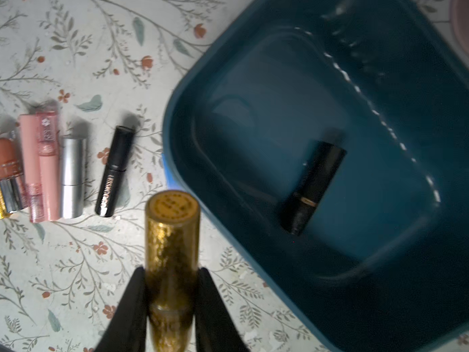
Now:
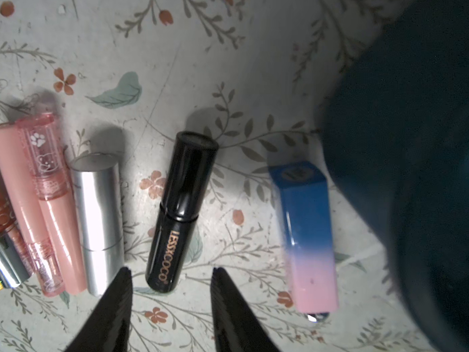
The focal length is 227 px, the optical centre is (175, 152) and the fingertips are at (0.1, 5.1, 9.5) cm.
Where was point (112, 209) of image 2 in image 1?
[79, 162]
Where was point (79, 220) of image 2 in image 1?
[60, 167]
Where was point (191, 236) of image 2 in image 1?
[121, 182]
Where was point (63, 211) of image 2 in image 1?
[52, 164]
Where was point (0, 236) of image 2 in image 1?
[12, 178]
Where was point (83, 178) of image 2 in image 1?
[66, 142]
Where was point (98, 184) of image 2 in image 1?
[73, 146]
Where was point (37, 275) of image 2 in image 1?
[28, 207]
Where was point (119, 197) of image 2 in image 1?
[84, 159]
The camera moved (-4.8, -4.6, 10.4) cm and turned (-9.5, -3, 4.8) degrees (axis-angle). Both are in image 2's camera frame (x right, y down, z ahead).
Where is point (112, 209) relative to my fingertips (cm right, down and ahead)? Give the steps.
Match in image 1: (79, 162)
Lens distortion: small
Corrected for the turn = (79, 162) rotated by (9.5, 3, -4.8) degrees = (92, 132)
Disparity in y = 132 − 209 = -77 px
Pixels from centre = 132 − 152 = -20 px
Depth = (focal length × move down − pixels from centre × move ahead) ÷ disparity = (227 × (-4.6) − (-20) × 10.4) ÷ (-77) = (-1044.2 − (-208)) ÷ (-77) = -836.2 ÷ (-77) = 10.9 cm
Right of the camera ≈ -3.0 cm
Down from the camera ≈ 2.5 cm
From the fingertips = (right, down, depth) − fingertips = (-3.0, 2.5, 10.9) − (0.1, 5.1, 9.5) = (-3.1, -2.6, 1.4) cm
If I closed now, would that point be between the fingertips? no
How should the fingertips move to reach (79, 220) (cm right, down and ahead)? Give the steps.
Match in image 1: (60, 167)
Lens distortion: small
Corrected for the turn = (60, 167) rotated by (9.5, 3, -4.8) degrees = (75, 138)
Disparity in y = 138 − 220 = -82 px
Pixels from centre = 138 − 152 = -14 px
Depth = (focal length × move down − pixels from centre × move ahead) ÷ disparity = (227 × (-4.6) − (-14) × 10.4) ÷ (-82) = (-1044.2 − (-145.6)) ÷ (-82) = -898.6 ÷ (-82) = 11.0 cm
Right of the camera ≈ -4.6 cm
Down from the camera ≈ 3.1 cm
From the fingertips = (right, down, depth) − fingertips = (-4.6, 3.1, 11.0) − (0.1, 5.1, 9.5) = (-4.7, -2.0, 1.5) cm
If I closed now, would that point be between the fingertips? no
